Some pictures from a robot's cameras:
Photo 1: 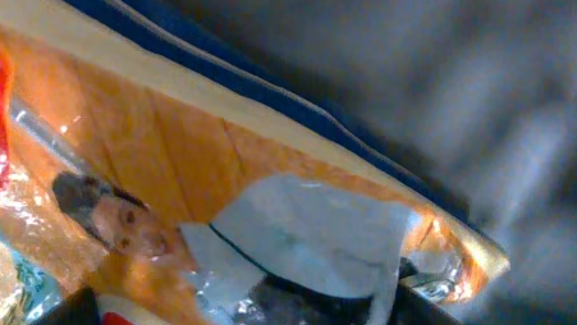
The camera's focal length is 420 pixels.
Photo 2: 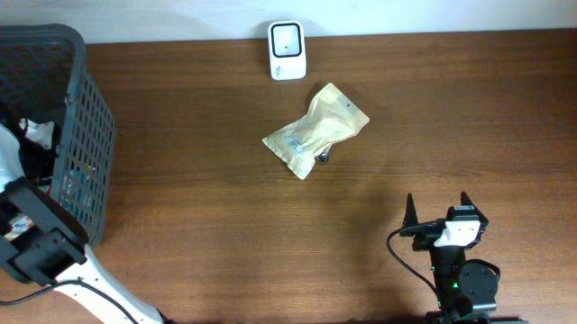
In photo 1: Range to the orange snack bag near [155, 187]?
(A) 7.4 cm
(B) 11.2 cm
A
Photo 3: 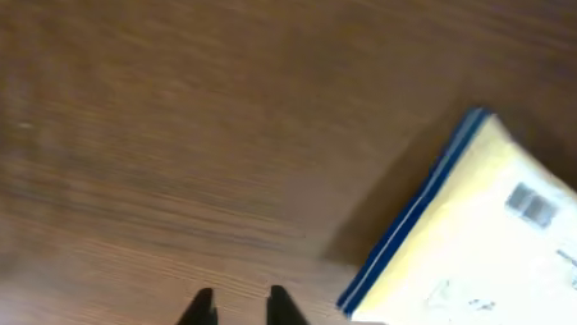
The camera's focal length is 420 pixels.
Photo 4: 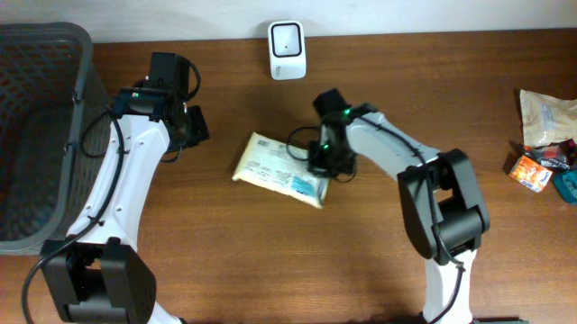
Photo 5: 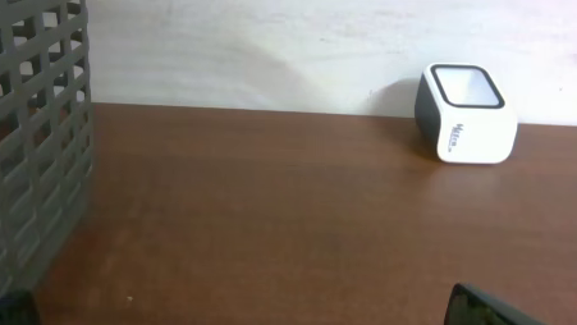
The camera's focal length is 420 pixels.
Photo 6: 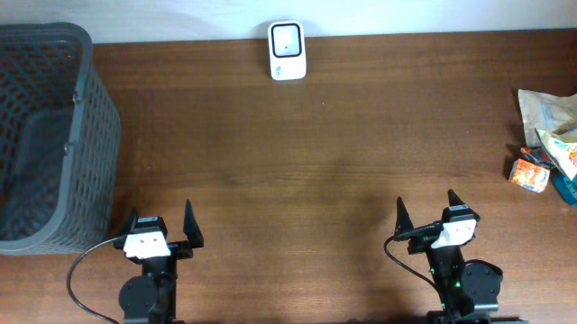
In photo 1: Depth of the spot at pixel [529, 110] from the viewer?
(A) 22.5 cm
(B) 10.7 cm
B
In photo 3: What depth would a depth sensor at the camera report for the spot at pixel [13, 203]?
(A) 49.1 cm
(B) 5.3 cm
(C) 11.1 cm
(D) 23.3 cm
D
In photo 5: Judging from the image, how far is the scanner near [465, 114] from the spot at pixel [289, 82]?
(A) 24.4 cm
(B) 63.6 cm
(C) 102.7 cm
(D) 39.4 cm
A
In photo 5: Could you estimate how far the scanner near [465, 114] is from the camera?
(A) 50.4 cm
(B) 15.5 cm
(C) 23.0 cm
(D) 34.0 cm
A
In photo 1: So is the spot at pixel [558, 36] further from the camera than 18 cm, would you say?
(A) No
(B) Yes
A
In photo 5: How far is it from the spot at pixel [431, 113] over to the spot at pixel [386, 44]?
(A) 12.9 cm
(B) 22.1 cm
A
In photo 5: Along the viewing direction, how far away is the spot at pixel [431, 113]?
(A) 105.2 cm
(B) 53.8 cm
B
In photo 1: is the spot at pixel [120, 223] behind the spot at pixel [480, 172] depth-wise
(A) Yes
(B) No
B
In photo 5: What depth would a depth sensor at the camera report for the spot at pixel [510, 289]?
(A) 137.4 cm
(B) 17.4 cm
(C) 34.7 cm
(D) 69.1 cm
C
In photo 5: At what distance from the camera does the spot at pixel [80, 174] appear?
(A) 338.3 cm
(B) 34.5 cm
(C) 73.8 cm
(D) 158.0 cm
B
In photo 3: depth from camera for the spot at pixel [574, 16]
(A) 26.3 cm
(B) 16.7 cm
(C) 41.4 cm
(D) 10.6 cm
A
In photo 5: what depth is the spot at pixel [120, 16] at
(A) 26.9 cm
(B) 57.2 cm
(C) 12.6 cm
B
